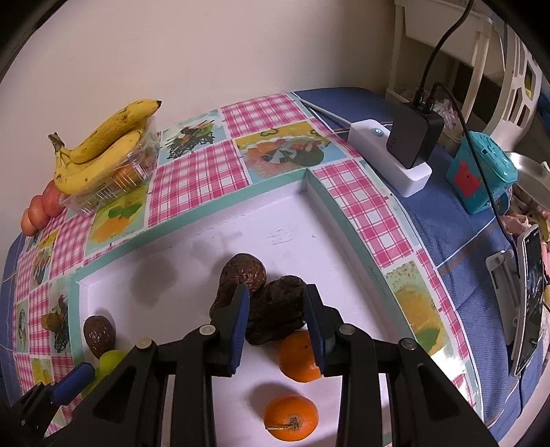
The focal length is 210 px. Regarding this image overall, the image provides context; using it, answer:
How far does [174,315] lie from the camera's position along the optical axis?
160 mm

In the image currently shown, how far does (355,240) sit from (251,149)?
0.603ft

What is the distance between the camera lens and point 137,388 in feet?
0.140

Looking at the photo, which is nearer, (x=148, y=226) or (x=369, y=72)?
(x=148, y=226)

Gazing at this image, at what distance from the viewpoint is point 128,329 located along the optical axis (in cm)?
15.4

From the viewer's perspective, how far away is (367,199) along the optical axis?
197 mm

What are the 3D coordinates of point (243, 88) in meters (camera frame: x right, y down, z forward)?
(-0.058, -0.281, 0.327)

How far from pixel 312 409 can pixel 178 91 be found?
0.466 meters

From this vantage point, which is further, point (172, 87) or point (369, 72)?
point (369, 72)

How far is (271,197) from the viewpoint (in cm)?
19.8

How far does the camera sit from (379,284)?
0.451 feet

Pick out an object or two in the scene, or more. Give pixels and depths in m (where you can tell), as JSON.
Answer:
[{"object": "charger", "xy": [409, 151], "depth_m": 0.174}, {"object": "teal box", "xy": [471, 197]}, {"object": "phone", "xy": [529, 306]}, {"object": "wrinkled dark avocado", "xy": [275, 318], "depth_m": 0.124}]

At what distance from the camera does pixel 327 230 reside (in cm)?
18.4

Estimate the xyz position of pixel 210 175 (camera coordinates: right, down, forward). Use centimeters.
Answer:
(-7.5, -7.3, 23.5)

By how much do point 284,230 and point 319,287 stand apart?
6.0 centimetres

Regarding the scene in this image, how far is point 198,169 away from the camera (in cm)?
24.8

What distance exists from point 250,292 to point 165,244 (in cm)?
10.8

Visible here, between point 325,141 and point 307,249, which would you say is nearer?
point 307,249
